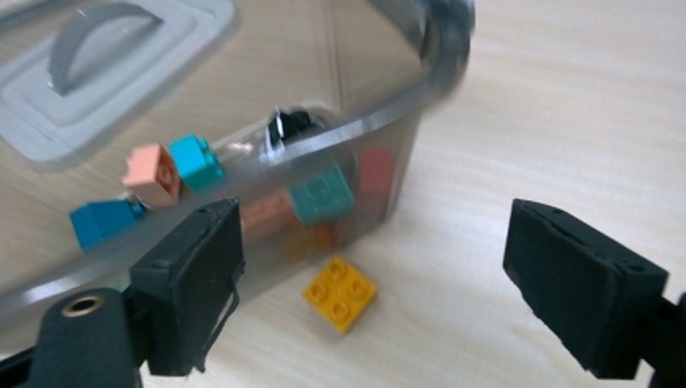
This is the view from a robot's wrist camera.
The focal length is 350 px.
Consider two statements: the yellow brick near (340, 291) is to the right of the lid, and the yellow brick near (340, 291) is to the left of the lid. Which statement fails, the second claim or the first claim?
The second claim.
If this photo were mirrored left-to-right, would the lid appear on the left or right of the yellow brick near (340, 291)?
Right.
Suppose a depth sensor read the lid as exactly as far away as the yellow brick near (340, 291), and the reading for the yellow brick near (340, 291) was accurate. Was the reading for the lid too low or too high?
Too low.
